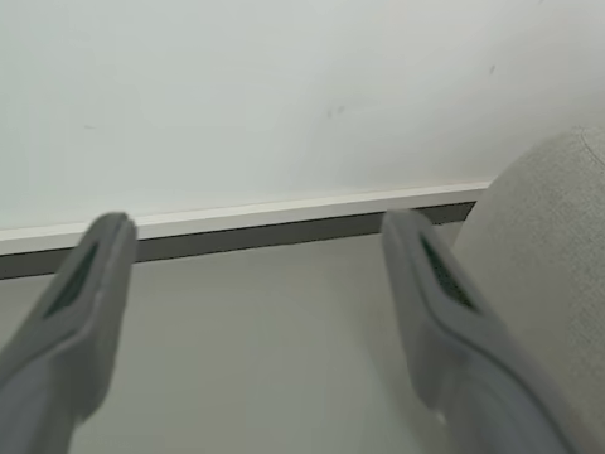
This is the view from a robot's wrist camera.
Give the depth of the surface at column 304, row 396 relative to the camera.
26.2 in
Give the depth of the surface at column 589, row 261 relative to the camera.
19.2 in
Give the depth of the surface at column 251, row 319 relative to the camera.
28.6 in
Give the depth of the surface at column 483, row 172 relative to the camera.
35.8 in
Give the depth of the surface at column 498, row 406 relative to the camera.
3.0 in
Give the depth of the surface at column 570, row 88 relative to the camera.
33.6 in
